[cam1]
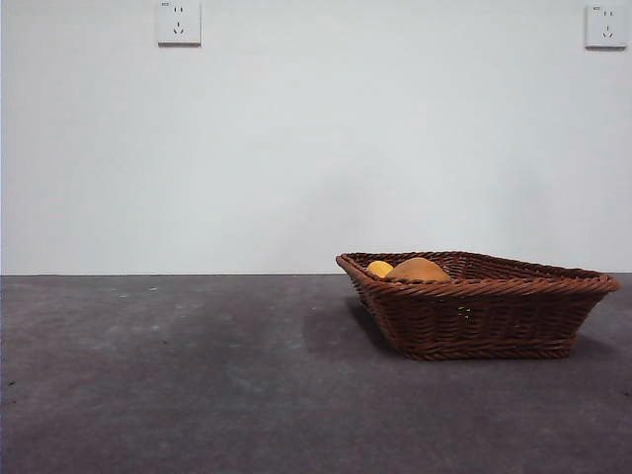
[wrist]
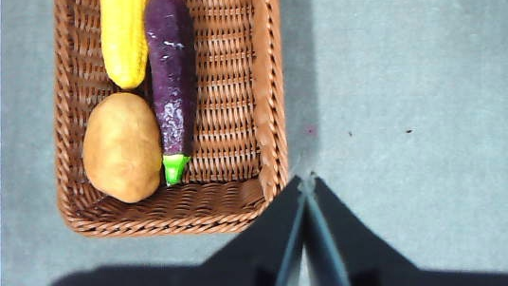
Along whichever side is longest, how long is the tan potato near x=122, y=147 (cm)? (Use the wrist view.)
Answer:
9.0 cm
